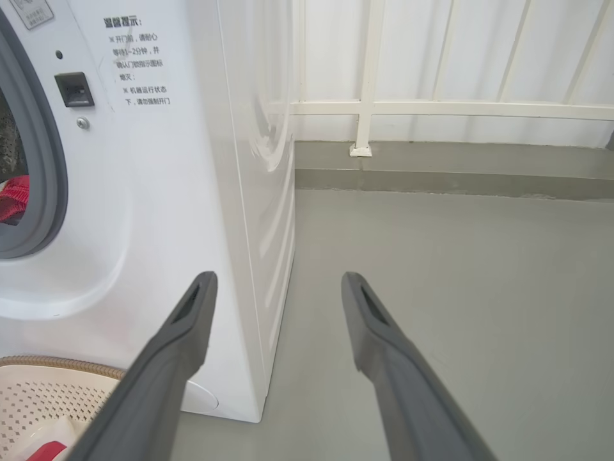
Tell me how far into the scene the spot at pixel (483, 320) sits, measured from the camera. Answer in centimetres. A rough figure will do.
around 60 cm

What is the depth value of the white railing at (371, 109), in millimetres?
around 947 mm

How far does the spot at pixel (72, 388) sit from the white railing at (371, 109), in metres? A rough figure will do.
around 0.95 m

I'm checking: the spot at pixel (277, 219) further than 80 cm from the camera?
no

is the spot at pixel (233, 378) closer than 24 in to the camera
yes

